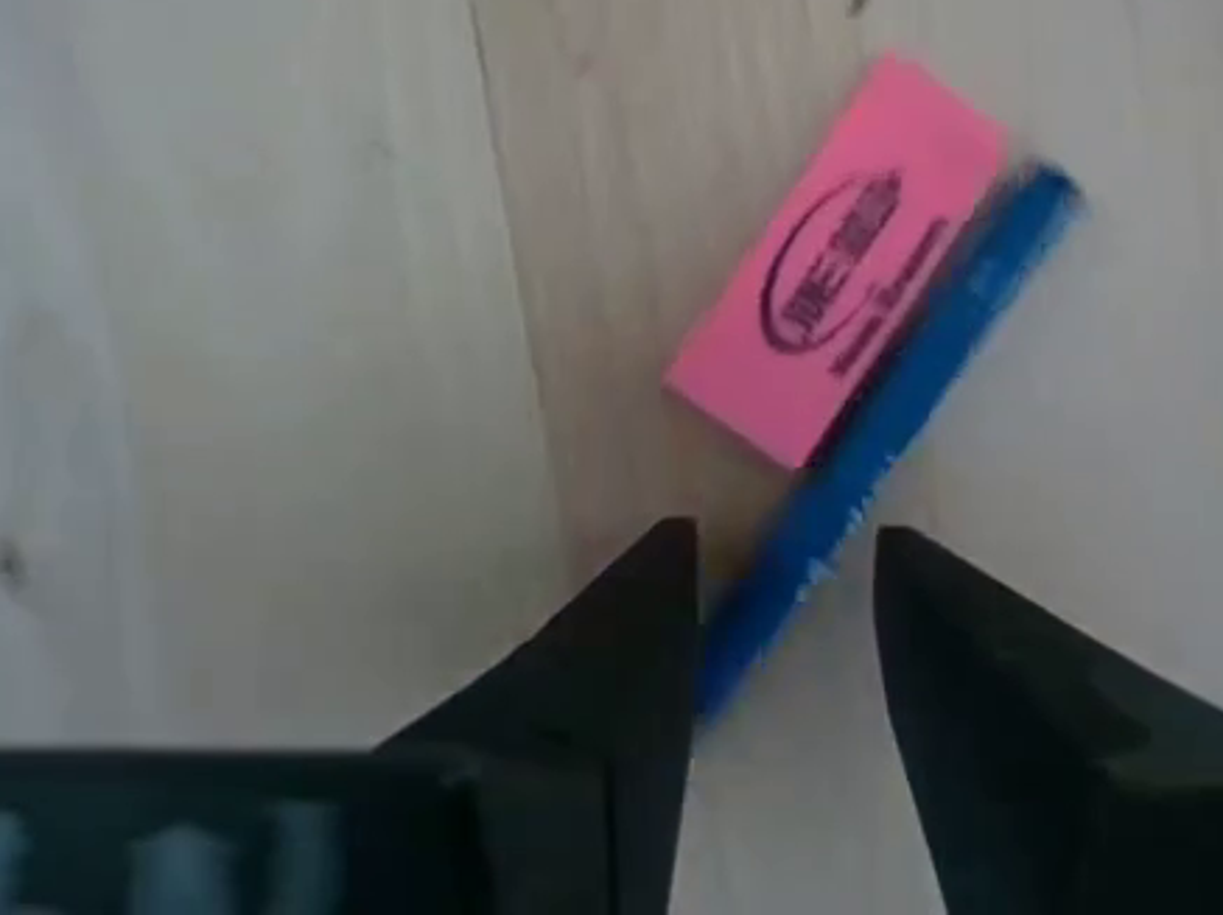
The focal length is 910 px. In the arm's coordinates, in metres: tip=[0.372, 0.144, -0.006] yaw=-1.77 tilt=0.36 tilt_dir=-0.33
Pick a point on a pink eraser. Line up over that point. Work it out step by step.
Pink eraser: pixel (796, 331)
Where the gripper would land: (790, 564)
Offset right in the image ≈ 0.001 m
Offset up in the image ≈ 0.028 m
Image right, in the arm's axes = (cos(yaw), sin(yaw)) = (cos(-1.77), sin(-1.77)) = (-0.198, -0.980)
Image up, in the arm's axes = (-sin(yaw), cos(yaw)) = (0.980, -0.198)
Move = offset right * image right + offset up * image up = 0.001 * (-0.198, -0.980) + 0.028 * (0.980, -0.198) = (0.027, -0.007) m
Goal = tip + move = (0.372, 0.144) + (0.027, -0.007) = (0.399, 0.137) m
Length of the move = sqrt(0.027^2 + (-0.007)^2) = 0.028 m
Lined up to begin with (within 0.02 m)? 0.028 >= 0.02, so no
